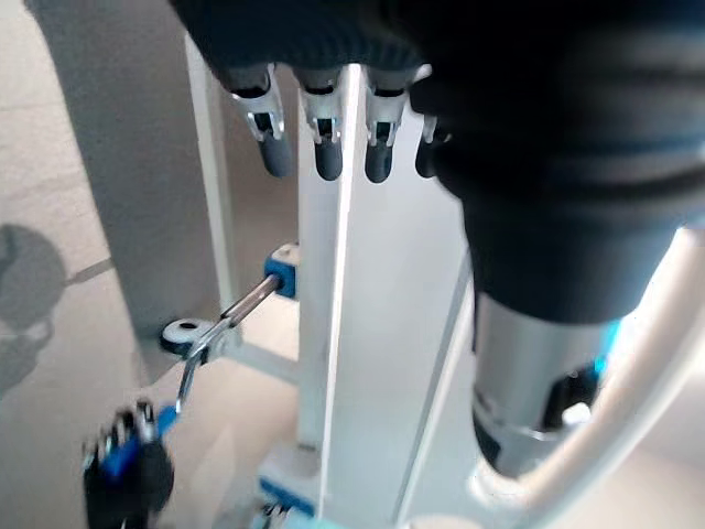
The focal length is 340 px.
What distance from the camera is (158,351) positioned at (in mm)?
719

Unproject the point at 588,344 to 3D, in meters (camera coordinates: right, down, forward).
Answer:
(0.035, 0.009, 0.053)

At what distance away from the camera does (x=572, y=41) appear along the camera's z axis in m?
0.037

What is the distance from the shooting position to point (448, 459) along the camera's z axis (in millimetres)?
382

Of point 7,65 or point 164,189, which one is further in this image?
point 164,189

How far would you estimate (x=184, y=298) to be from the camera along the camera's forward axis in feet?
2.455

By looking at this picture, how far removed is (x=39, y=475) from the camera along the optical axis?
561 mm

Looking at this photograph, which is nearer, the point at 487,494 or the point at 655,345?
the point at 655,345

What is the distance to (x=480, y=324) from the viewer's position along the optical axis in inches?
2.51

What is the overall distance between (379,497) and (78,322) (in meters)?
0.535

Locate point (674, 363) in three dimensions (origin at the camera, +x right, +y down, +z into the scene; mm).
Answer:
(232, 57, 252)

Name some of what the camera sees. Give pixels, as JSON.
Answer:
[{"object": "crank", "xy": [226, 320]}]

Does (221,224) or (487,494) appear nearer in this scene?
(487,494)

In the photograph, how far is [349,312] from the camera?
1.181ft

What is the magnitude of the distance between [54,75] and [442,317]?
56.7 cm

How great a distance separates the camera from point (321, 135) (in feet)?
0.528

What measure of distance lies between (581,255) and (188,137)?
0.745m

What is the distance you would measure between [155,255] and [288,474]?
1.504 ft
